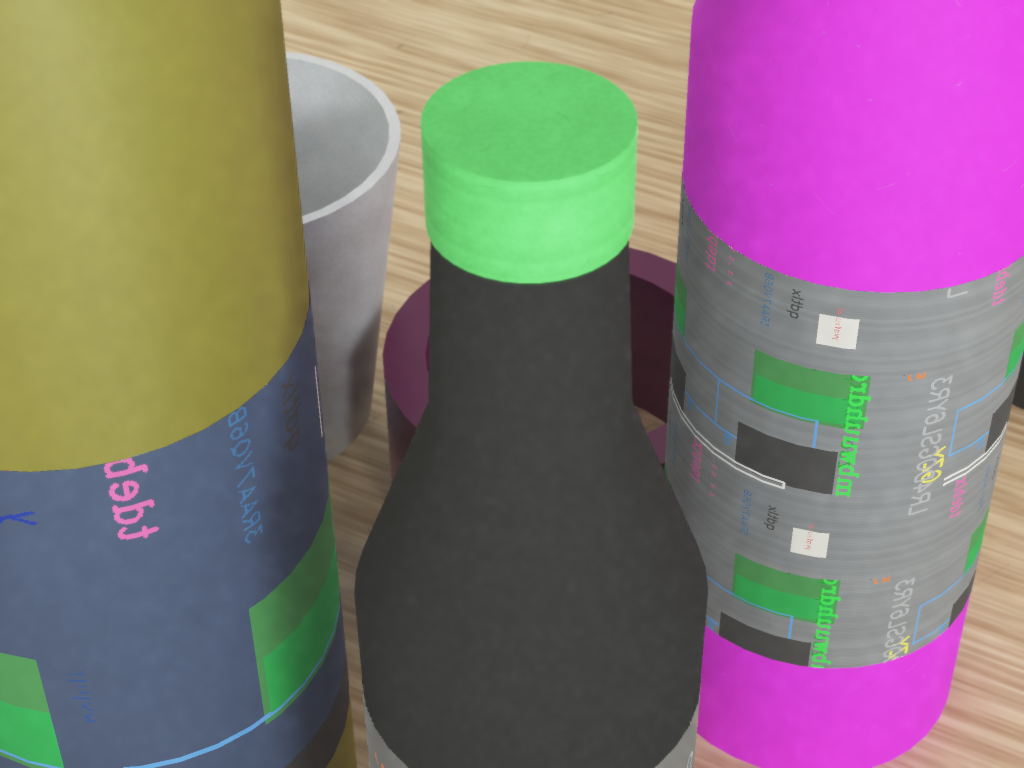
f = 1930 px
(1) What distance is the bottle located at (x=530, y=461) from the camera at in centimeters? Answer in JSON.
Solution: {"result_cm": 29}
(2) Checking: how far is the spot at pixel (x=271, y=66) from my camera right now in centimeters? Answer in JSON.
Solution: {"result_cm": 32}
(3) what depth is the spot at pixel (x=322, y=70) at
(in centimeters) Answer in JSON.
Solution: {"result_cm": 54}
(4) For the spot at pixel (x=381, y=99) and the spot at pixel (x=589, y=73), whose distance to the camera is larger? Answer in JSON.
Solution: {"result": "spot at pixel (x=381, y=99)"}
